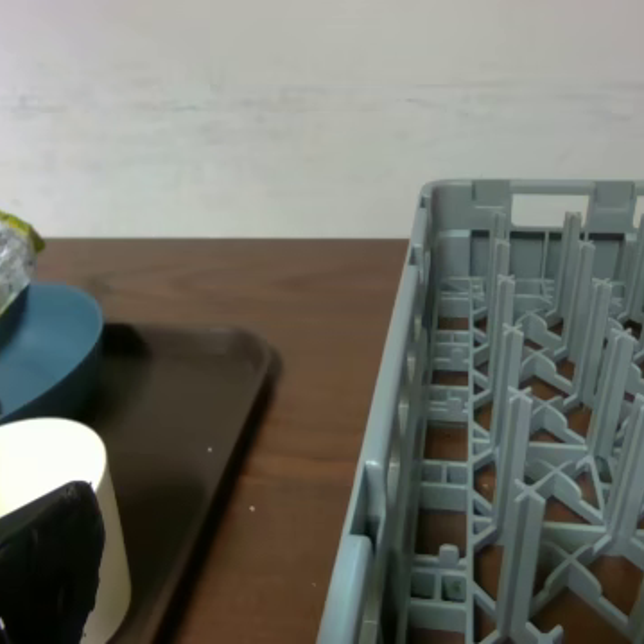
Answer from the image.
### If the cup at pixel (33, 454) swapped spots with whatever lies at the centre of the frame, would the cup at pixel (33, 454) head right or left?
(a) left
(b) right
b

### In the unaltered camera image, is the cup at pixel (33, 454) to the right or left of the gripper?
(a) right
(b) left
b

